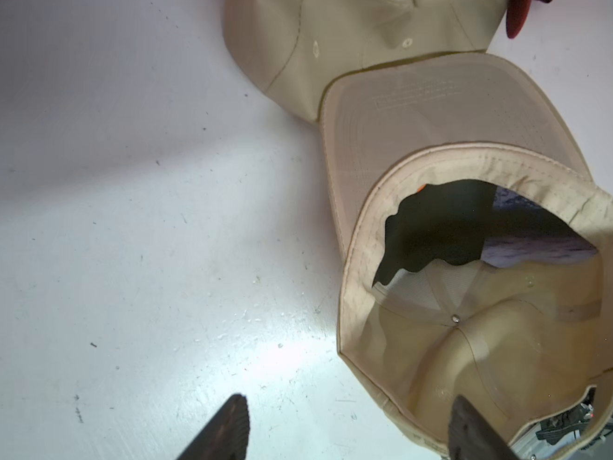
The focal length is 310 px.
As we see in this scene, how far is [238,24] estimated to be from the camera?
196 millimetres

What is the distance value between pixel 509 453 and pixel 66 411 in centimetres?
24.7

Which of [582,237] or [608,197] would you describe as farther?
[582,237]

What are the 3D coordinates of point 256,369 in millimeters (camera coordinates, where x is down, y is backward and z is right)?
(99, -242, -36)

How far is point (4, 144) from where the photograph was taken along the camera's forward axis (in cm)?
19.4

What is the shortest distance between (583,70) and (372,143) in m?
0.333

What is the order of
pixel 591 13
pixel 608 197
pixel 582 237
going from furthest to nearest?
pixel 591 13
pixel 582 237
pixel 608 197

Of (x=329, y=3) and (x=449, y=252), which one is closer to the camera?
(x=329, y=3)

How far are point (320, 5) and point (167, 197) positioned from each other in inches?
5.62

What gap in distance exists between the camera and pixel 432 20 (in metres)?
0.199

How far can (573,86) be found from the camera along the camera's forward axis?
0.333m

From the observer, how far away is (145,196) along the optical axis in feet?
0.705

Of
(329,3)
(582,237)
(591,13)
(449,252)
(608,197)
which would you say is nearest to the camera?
(329,3)

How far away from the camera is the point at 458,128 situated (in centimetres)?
21.5

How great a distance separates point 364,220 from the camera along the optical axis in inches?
7.38

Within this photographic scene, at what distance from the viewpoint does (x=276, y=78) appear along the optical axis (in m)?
0.201

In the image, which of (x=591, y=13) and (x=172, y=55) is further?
(x=591, y=13)

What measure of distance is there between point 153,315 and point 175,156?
0.099 metres

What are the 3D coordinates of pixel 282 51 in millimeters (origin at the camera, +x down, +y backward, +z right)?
(-96, -185, -13)

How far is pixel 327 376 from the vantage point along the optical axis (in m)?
0.260

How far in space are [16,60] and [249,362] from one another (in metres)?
0.218

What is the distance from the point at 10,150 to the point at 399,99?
238 millimetres

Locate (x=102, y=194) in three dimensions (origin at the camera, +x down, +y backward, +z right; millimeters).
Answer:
(-20, -208, -122)
